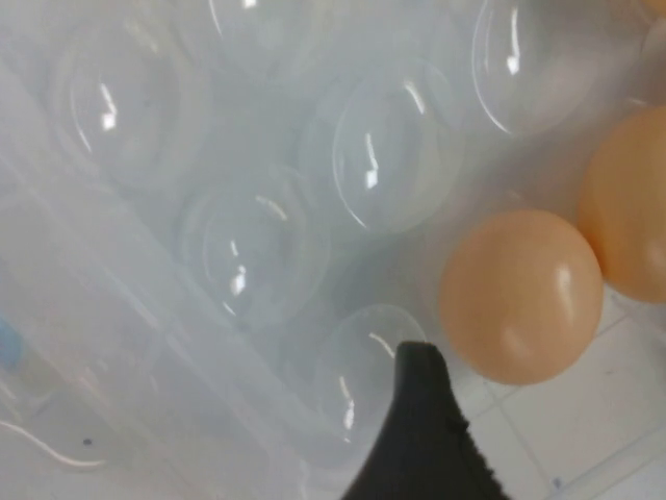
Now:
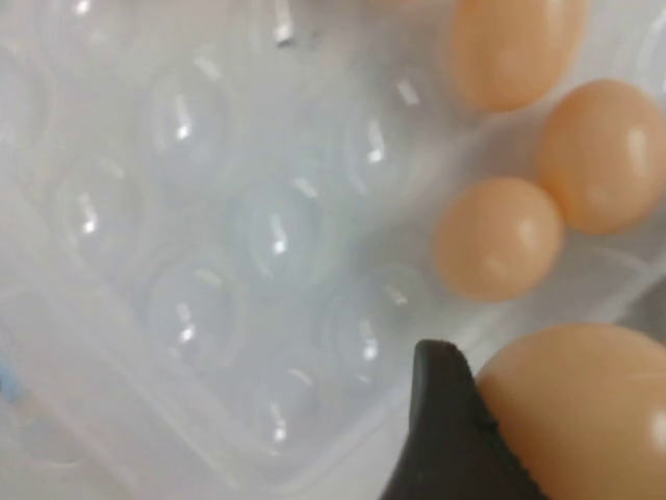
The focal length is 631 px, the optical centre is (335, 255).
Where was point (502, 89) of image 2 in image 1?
out of view
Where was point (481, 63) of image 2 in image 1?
out of view
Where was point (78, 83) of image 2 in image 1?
out of view
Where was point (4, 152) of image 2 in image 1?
out of view
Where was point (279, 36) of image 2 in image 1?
out of view
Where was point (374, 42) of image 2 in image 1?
out of view
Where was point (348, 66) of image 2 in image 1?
out of view
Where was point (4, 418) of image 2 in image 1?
out of view
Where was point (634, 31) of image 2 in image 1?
out of view
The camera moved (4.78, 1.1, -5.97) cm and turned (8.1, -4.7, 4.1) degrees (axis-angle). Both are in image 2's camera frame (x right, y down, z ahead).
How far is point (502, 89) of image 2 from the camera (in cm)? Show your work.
Match in image 1: out of view, so can't triangulate
Estimated depth ≈ 21.4 cm
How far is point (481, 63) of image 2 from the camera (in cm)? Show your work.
Match in image 1: out of view, so can't triangulate
Estimated depth ≈ 21.3 cm
